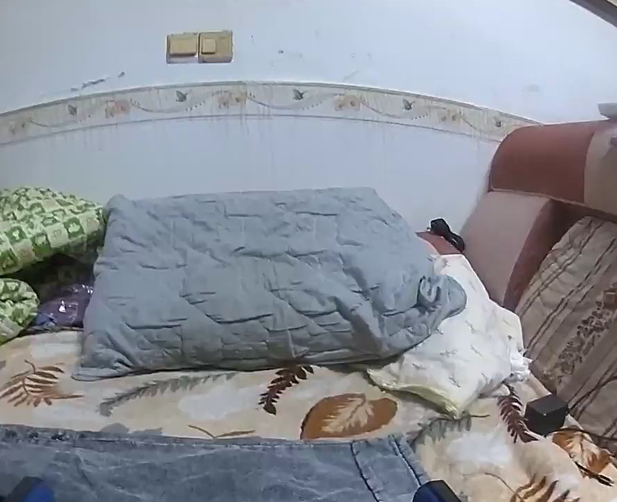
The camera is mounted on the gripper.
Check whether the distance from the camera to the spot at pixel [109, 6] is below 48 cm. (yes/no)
no

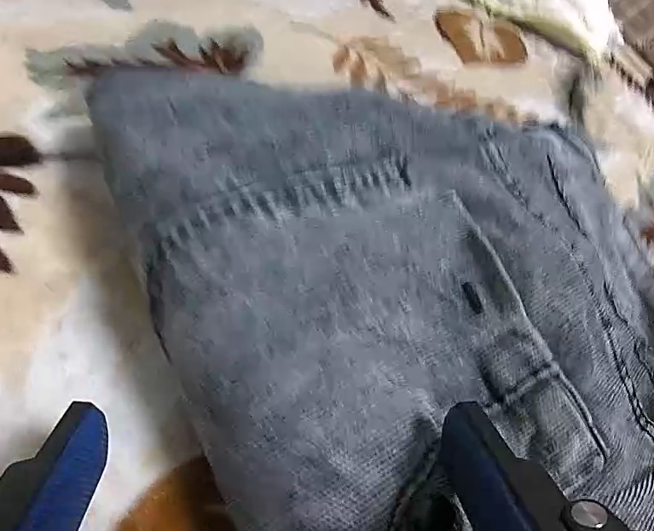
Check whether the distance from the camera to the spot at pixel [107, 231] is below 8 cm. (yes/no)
no

